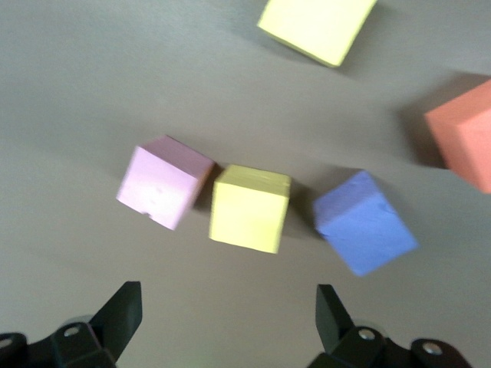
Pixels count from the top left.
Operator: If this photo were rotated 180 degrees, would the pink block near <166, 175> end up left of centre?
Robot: no
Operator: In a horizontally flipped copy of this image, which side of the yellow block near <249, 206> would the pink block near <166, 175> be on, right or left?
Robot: right
